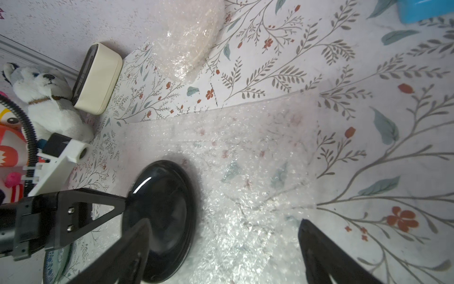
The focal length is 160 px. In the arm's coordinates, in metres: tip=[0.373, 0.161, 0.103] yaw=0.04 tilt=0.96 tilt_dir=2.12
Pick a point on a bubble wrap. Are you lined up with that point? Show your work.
Bubble wrap: at (191, 20)
Spot straight below the gripper: (275, 217)
Gap right in the picture ≈ -0.090 m
Gap up in the picture ≈ 0.269 m
Picture right, in the arm's axes = (cos(yaw), sin(yaw)) = (cos(0.04), sin(0.04)) = (0.999, 0.040)
Picture up, in the arm's axes = (-sin(yaw), cos(yaw)) = (-0.040, 0.999)
Move = gap right × picture right + gap up × picture up = -0.090 × (0.999, 0.040) + 0.269 × (-0.040, 0.999) = (-0.101, 0.265) m
Target = tip + move = (0.373, 0.161) + (-0.101, 0.265) = (0.272, 0.426) m
Length of the move = √((-0.101)² + 0.265²) = 0.284 m
Lined up (within 0.02 m)? 0.284 ≥ 0.02, so no
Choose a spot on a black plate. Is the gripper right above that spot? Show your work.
Black plate: at (161, 200)
Spot straight below the gripper: (275, 217)
Gap right in the picture ≈ -0.177 m
Gap up in the picture ≈ 0.013 m
Picture right, in the arm's axes = (cos(yaw), sin(yaw)) = (cos(0.04), sin(0.04)) = (0.999, 0.040)
Picture up, in the arm's axes = (-sin(yaw), cos(yaw)) = (-0.040, 0.999)
Move = gap right × picture right + gap up × picture up = -0.177 × (0.999, 0.040) + 0.013 × (-0.040, 0.999) = (-0.177, 0.006) m
Target = tip + move = (0.373, 0.161) + (-0.177, 0.006) = (0.196, 0.167) m
Length of the move = √((-0.177)² + 0.006²) = 0.177 m
Lined up (within 0.02 m)? 0.177 ≥ 0.02, so no
